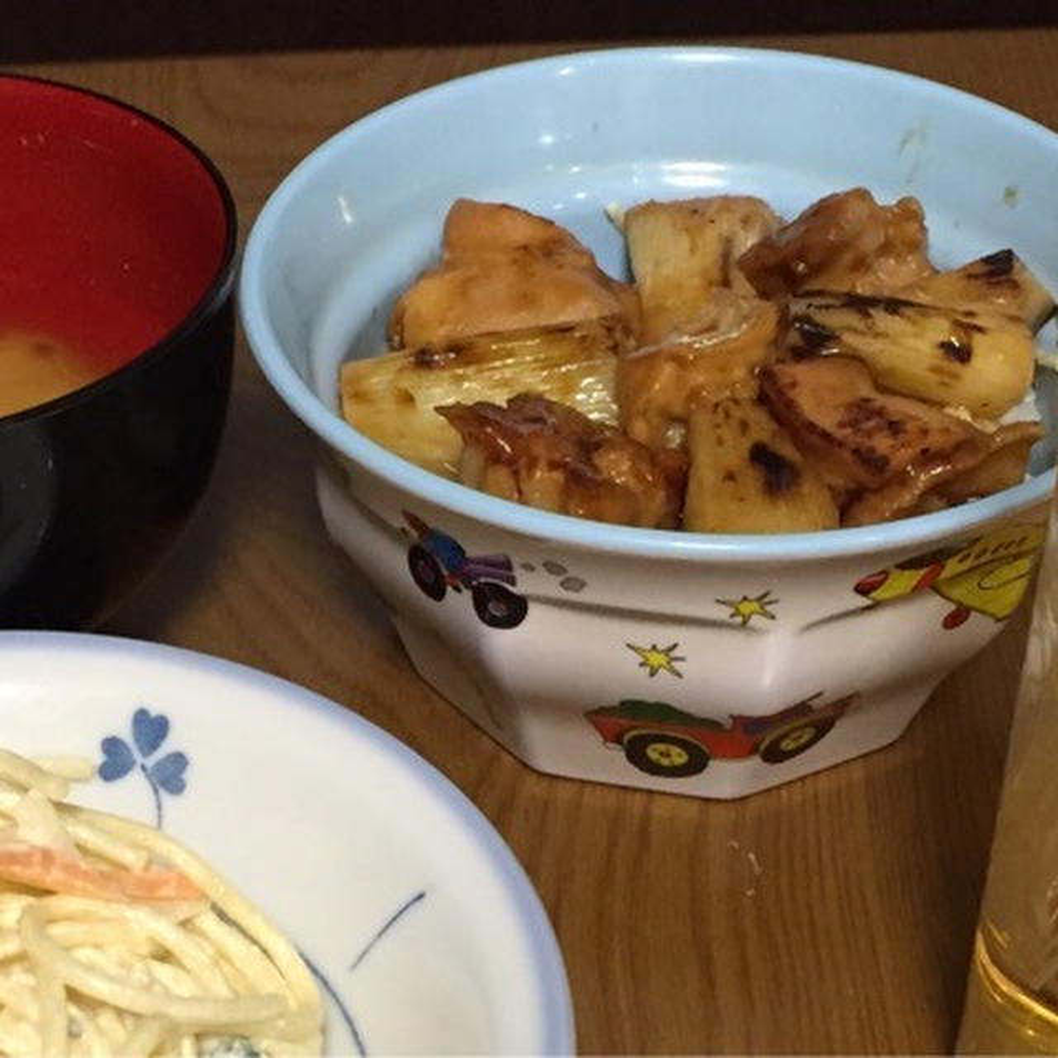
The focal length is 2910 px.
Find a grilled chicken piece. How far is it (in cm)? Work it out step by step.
Position in the image: (876, 435)
Endpoints: (761, 395), (1022, 471)
Size in pixels = √((1022 − 761)² + (471 − 395)²) = 272 px
Real size ≈ 3.7 cm
Depth = focal length × real size / size in pixels = 2910 × 3.7 / 272 = 39.6 cm
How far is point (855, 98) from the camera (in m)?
0.471
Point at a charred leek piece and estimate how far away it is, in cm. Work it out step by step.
Position in the image: (471, 379)
Endpoints: (343, 412), (624, 349)
Size in pixels = √((624 − 343)² + (412 − 349)²) = 288 px
Real size ≈ 4.1 cm
Depth = focal length × real size / size in pixels = 2910 × 4.1 / 288 = 41.4 cm
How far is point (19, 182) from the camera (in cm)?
45.1
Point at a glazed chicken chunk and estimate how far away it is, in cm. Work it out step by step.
Position in the image: (503, 281)
Endpoints: (397, 301), (629, 288)
Size in pixels = √((629 − 397)² + (301 − 288)²) = 232 px
Real size ≈ 3.5 cm
Depth = focal length × real size / size in pixels = 2910 × 3.5 / 232 = 43.9 cm
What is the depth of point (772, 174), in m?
0.474
